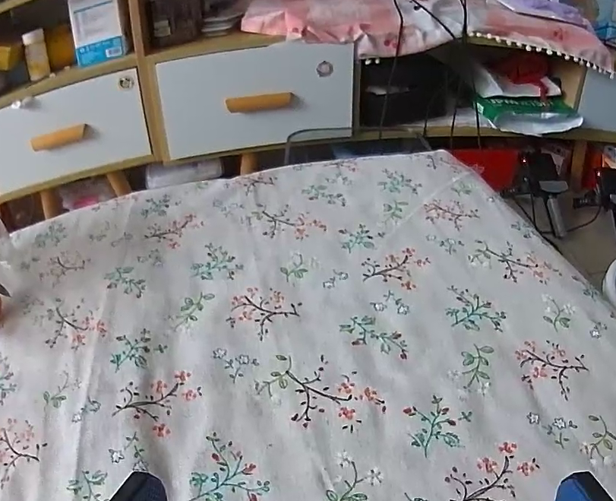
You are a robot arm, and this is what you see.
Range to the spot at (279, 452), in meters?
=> About 0.251 meters
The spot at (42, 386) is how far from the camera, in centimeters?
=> About 29.5 centimeters
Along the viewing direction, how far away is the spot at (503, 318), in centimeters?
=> About 33.0 centimeters
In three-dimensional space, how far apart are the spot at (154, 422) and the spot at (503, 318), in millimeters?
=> About 262 millimeters
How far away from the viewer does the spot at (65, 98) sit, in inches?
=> About 30.7 inches
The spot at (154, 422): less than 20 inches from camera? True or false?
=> True
